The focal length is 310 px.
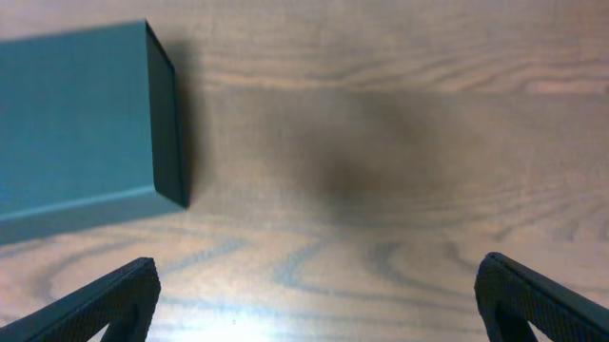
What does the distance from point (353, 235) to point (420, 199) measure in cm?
8.2

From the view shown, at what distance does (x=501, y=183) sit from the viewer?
1.103 feet

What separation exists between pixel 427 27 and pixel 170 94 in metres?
0.338

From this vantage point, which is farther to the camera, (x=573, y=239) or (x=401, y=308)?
(x=573, y=239)

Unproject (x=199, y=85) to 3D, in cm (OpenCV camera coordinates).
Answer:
(-12.4, -10.3, 37.4)

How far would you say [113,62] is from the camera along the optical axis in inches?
11.27

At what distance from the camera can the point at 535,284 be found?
7.1 centimetres

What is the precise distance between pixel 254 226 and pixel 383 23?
31.3 centimetres

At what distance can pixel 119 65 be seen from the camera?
28.5 centimetres

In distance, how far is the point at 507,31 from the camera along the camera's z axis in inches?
16.02

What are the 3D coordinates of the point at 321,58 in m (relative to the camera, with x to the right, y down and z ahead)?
(0.025, -0.140, 0.389)

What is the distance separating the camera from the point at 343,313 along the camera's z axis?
0.292m

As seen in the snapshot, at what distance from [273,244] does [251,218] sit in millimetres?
35

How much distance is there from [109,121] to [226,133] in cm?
11.9

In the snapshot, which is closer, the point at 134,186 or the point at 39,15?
the point at 134,186

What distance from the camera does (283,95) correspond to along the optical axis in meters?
0.371

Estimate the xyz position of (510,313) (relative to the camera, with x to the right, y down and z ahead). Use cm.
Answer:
(5.3, 3.7, 7.8)

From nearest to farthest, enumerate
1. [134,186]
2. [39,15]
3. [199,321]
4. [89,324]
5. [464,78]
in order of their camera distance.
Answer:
1. [89,324]
2. [134,186]
3. [199,321]
4. [464,78]
5. [39,15]

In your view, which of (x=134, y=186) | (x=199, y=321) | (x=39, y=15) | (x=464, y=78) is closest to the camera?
(x=134, y=186)

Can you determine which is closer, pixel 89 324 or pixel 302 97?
pixel 89 324

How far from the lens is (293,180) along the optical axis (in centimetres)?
33.5

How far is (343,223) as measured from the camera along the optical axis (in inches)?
12.61

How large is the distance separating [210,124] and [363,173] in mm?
183
